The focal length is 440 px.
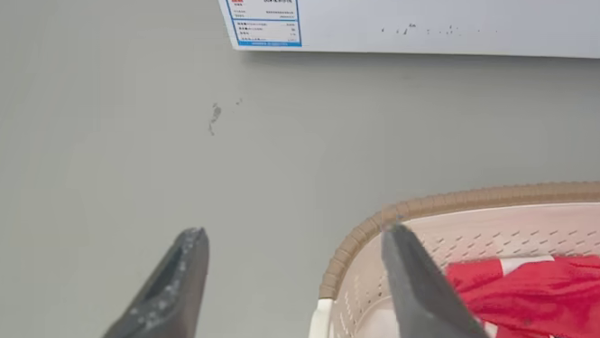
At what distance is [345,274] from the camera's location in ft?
0.81

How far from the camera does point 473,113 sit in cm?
47.1

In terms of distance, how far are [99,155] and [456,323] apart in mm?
502

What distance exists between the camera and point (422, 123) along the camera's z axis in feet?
1.55

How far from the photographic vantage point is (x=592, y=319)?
28.9cm

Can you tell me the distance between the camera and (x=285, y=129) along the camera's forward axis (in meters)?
0.49

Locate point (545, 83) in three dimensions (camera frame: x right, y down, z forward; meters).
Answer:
(0.266, -0.092, 0.479)

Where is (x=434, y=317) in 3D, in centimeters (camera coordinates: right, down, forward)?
(2.2, 2.4, 6.9)

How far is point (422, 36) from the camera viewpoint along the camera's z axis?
0.46 m

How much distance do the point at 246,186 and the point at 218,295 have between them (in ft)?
0.38

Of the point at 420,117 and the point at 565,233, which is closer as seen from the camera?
the point at 565,233

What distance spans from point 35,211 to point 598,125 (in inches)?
23.62

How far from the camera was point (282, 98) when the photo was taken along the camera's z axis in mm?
508

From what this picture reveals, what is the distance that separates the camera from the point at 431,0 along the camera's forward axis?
42.0 centimetres

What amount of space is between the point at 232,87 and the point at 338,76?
0.12m

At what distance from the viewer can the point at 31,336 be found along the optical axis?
0.41m

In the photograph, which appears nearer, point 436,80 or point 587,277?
point 587,277

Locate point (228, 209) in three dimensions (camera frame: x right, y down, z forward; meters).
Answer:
(-0.071, 0.041, 0.450)

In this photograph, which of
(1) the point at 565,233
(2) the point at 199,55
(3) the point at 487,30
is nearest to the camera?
(1) the point at 565,233

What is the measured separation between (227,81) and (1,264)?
0.31 metres

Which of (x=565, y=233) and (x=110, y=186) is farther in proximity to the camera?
(x=110, y=186)

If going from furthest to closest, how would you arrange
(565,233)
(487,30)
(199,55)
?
1. (199,55)
2. (487,30)
3. (565,233)

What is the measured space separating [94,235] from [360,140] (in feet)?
0.96
